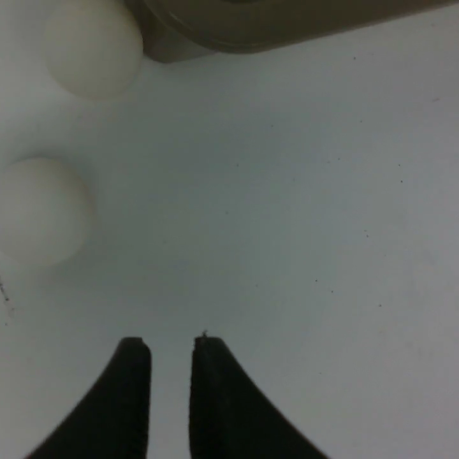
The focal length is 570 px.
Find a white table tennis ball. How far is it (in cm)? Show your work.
Position in the image: (94, 43)
Edges: (43, 49), (142, 49)
Size in pixels = 142 - 43 = 99 px
Real size ~ 3.9 cm
Depth = focal length * real size / size in pixels = 570 * 3.9 / 99 = 22.5 cm
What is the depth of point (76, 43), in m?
0.22
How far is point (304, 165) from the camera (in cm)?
28.1
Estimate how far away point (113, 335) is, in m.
0.24
